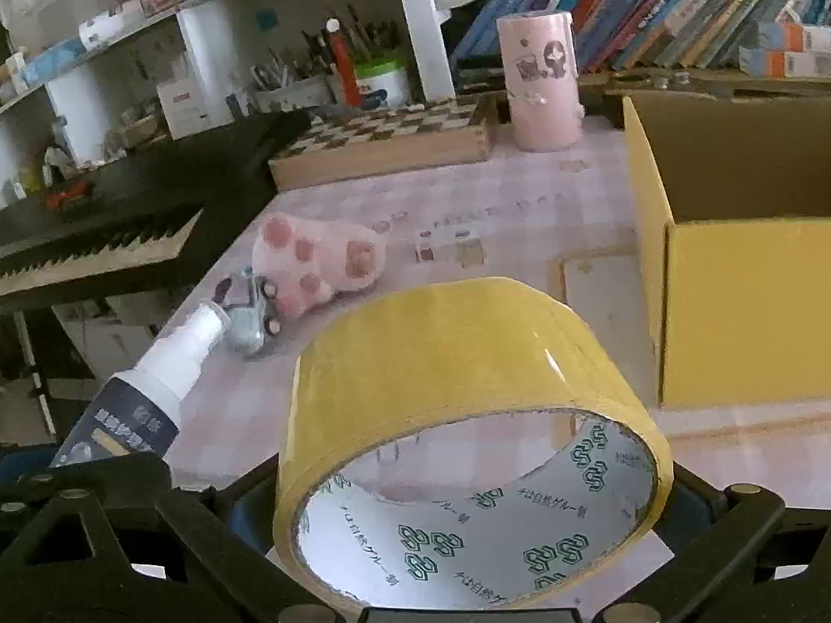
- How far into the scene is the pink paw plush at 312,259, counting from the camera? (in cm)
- 41.0 cm
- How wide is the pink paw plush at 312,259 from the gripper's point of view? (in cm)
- 6.8 cm
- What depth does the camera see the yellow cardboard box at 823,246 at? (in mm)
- 215 mm
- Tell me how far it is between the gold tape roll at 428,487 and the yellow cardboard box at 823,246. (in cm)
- 23.5 cm
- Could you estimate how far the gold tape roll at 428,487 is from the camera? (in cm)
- 29.0 cm
